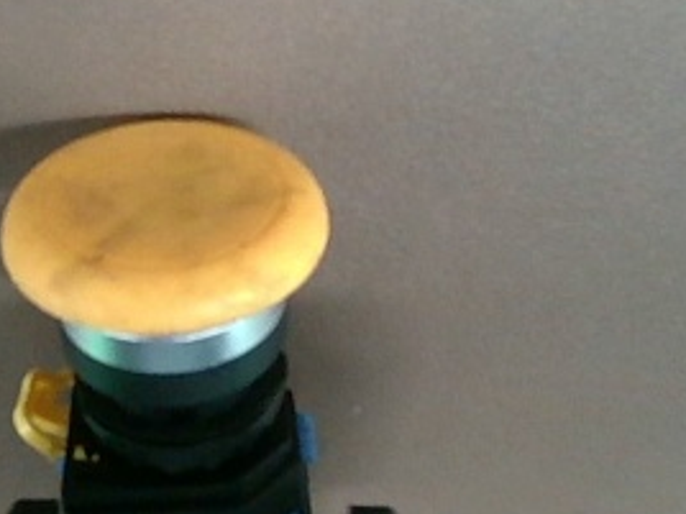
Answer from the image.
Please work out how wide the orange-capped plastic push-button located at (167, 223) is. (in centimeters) 3.7 centimetres.
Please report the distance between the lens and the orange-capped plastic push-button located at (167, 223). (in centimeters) 11.0 centimetres.
